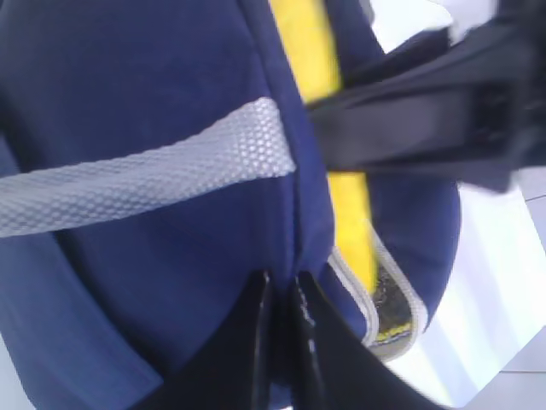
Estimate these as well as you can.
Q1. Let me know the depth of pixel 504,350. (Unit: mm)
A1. Roughly 532 millimeters from the viewpoint.

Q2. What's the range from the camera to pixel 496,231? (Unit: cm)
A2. I'd estimate 61.6 centimeters.

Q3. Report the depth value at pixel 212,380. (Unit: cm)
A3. Close to 7.3 centimeters.

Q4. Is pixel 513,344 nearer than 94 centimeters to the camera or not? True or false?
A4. true

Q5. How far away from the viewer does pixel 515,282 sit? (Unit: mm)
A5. Close to 604 millimeters.

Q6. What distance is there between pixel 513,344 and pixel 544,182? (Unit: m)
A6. 0.347 meters or so.

